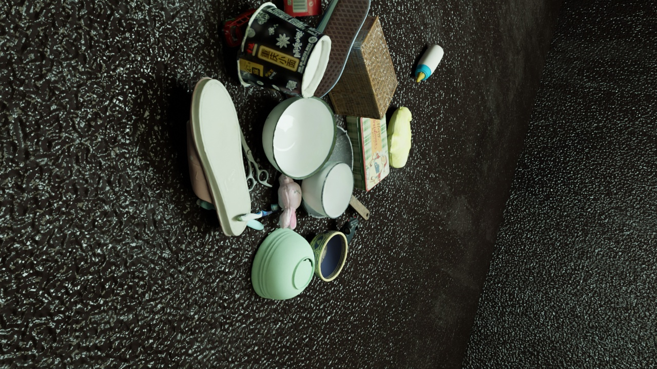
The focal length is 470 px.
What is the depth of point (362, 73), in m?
0.93
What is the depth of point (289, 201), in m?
0.89
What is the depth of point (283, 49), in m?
0.70
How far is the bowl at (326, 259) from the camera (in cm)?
105.8
